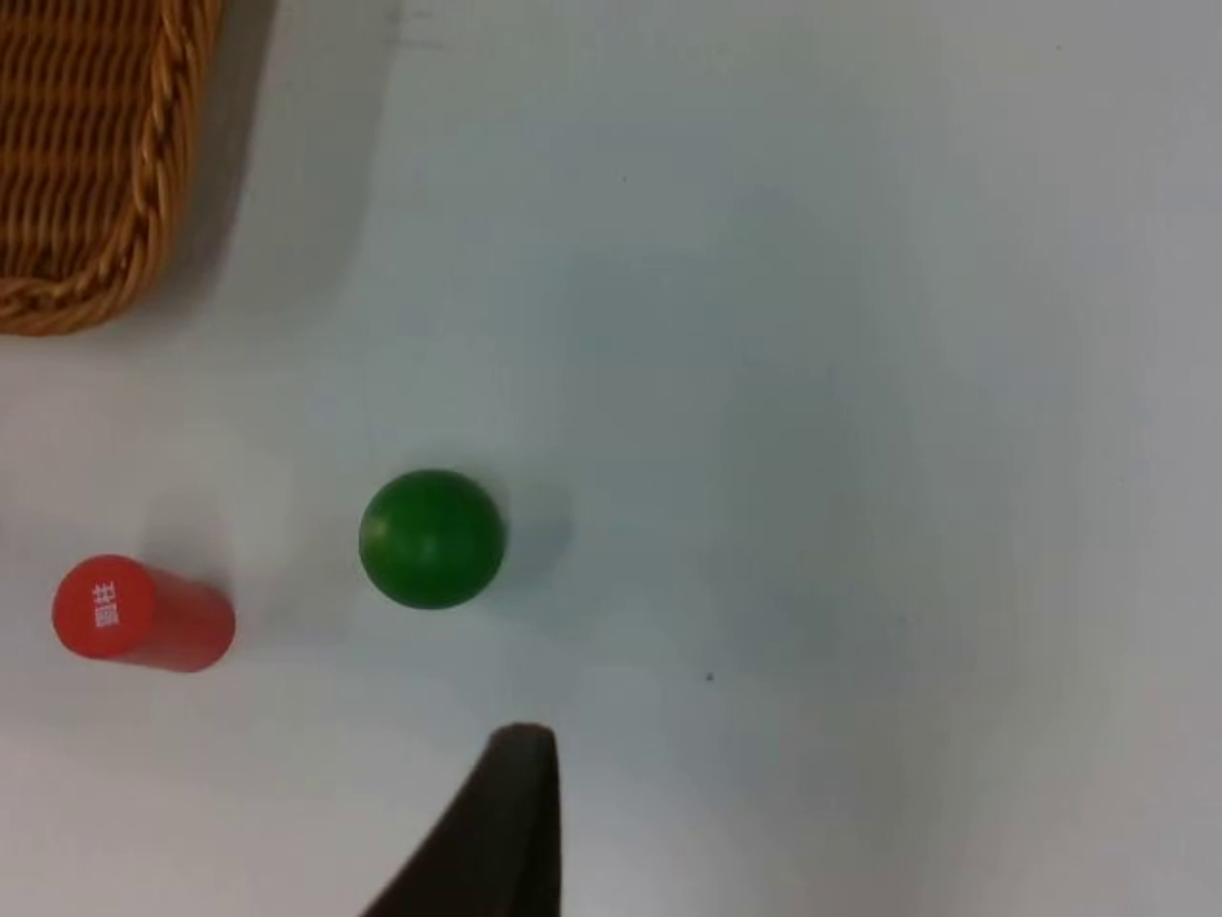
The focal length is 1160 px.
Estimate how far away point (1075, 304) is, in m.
0.39
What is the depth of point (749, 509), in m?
0.38
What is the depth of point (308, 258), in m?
0.41
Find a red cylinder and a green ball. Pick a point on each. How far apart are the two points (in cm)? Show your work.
Red cylinder: pixel (140, 614), depth: about 31.9 cm
Green ball: pixel (434, 535), depth: about 34.3 cm
Gap across the image: about 7.9 cm
Depth gap = 34.3 - 31.9 = 2.4 cm
Straight-line distance = sqrt(gap across the image^2 + depth gap^2) = sqrt(7.9^2 + 2.4^2) = 8.3 cm
